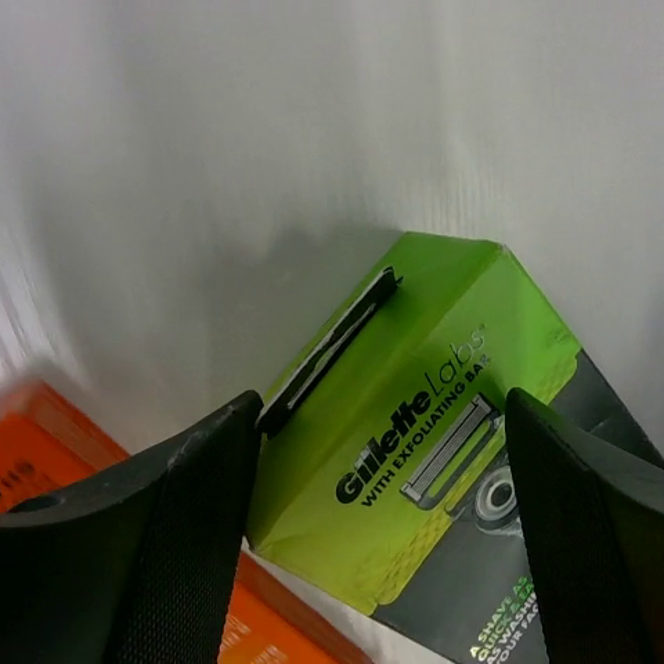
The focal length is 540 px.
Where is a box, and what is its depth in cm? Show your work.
Pixel: (385, 498)
Edge pixels: (365, 611), (531, 280)
Size in pixels = √((531 − 365)² + (611 − 280)²) = 370 px
Physical size ≈ 9.7 cm
Distance from the camera = focal length × physical size ÷ size in pixels = 540 × 9.7 ÷ 370 = 14.2 cm
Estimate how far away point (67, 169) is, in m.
0.136
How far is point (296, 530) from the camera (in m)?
0.126
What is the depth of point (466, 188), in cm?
18.9
